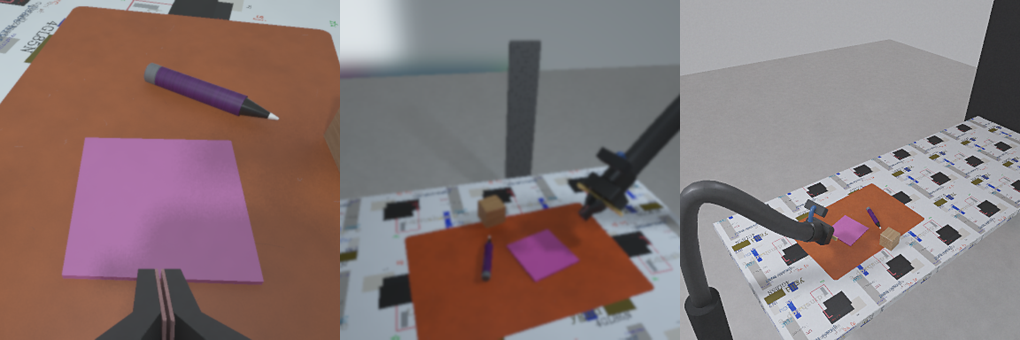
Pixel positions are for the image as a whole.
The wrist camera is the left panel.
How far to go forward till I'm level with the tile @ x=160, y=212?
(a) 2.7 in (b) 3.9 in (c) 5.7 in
(b) 3.9 in
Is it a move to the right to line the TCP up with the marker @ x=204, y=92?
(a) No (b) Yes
(b) Yes
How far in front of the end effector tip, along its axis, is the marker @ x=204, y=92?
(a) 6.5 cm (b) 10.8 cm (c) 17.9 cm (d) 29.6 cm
(c) 17.9 cm
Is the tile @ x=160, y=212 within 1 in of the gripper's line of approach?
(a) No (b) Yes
(b) Yes
